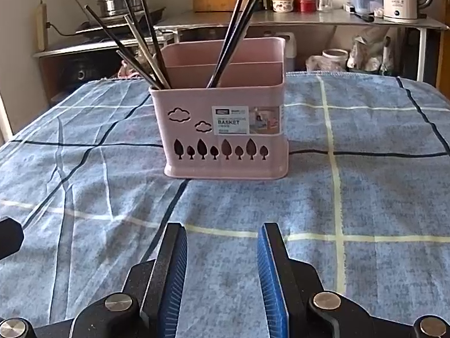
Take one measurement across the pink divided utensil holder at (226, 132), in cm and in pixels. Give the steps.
Physical span ≈ 13.9 cm
Edge pixels: (155, 111), (282, 108)
Apparent span = √((282 − 155)² + (111 − 108)²) = 127 px
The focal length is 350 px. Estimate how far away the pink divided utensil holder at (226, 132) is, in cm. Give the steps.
Distance = focal length × physical span ÷ apparent span = 350 × 13.9 ÷ 127 = 38.3 cm
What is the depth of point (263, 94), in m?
0.353
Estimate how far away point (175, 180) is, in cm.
41.1
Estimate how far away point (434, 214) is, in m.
0.299
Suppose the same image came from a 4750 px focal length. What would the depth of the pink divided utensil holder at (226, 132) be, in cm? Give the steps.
Distance = focal length × physical span ÷ apparent span = 4750 × 13.9 ÷ 127 = 519.9 cm
